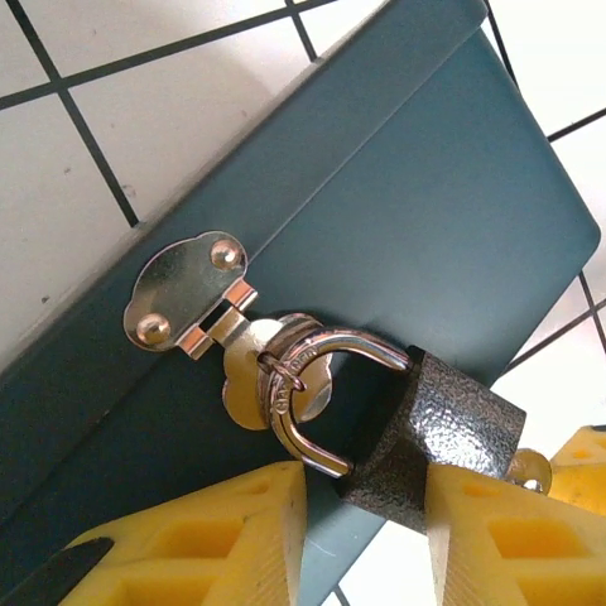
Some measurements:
Q: Trimming one side off the image so that the slate-blue metal box at (437,215) stays in, which side goes, the right or left?
(1) right
(2) left
A: 2
Q: Would the left arm have the shorter reach to the slate-blue metal box at (437,215), if arms stood at the photo's left and right edges?
(1) yes
(2) no
A: 2
Q: For the dark textured padlock at (443,436) to be kept by the crop, which half of the frame should be trimmed off, right or left?
(1) left
(2) right
A: 1
